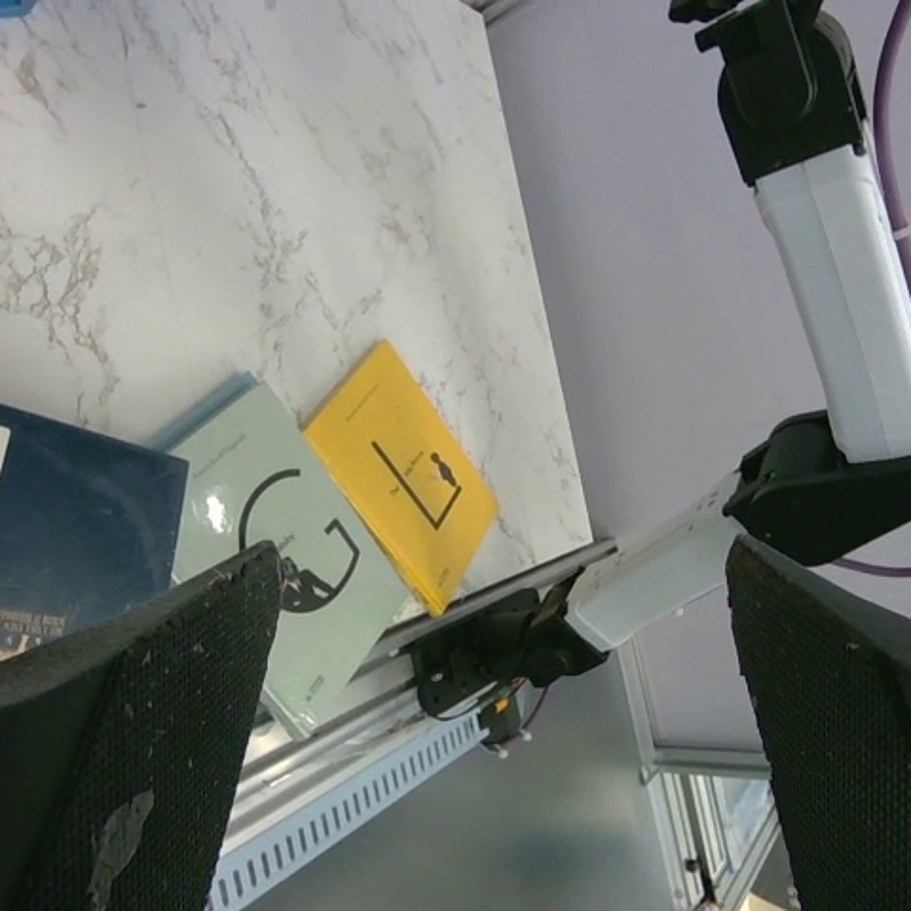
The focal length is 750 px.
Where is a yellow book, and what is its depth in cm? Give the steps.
Location: (380, 437)
Edges: (343, 384), (468, 562)
Size in pixels = √((468 - 343)² + (562 - 384)²) = 218 px
True size ≈ 21.1 cm
Distance = focal length · true size / size in pixels = 750 · 21.1 / 218 = 72.6 cm
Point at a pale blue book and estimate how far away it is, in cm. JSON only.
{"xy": [259, 483], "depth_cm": 53.0}
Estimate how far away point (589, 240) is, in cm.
95.6
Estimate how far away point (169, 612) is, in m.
0.104
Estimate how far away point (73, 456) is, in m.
0.412
